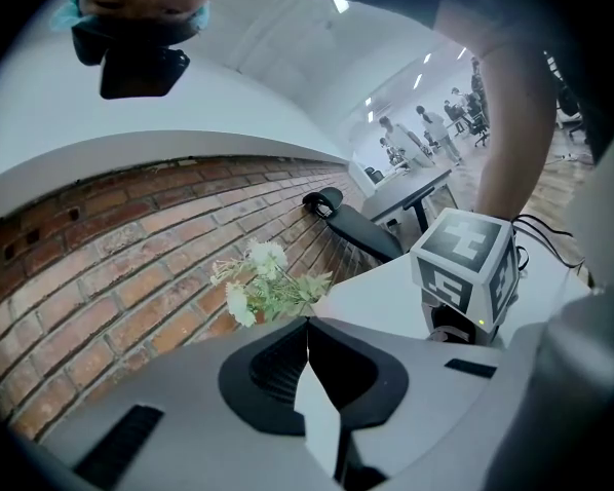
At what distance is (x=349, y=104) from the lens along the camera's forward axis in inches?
80.18

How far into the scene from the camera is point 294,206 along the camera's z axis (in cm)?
72.6

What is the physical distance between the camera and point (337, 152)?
6.243ft

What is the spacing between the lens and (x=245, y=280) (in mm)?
388

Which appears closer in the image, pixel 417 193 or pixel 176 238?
pixel 176 238

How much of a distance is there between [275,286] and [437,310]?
0.937 ft

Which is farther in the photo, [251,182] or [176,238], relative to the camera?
[251,182]

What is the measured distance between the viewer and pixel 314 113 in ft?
7.34

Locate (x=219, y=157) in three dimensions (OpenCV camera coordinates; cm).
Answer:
(-34.6, -34.5, 51.1)

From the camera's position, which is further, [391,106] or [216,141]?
[391,106]

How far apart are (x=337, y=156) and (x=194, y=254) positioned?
6.110 ft

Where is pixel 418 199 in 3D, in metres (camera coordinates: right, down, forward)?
(0.721, -0.292, 0.855)

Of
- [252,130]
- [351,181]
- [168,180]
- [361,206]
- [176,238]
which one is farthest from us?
[351,181]

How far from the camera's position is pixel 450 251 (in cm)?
9.5

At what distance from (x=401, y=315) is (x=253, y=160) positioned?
0.82 m

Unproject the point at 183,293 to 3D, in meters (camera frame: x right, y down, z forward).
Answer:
(-0.260, 0.102, 0.269)

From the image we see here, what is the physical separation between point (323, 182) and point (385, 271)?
1002mm

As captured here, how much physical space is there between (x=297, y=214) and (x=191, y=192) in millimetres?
448

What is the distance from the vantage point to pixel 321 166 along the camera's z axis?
57.27 inches

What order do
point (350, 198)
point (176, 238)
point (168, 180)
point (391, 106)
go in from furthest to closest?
point (391, 106)
point (350, 198)
point (168, 180)
point (176, 238)

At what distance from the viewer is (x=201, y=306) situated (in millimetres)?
284

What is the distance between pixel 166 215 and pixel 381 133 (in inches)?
175.99

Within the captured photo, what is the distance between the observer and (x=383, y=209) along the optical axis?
1.09 meters
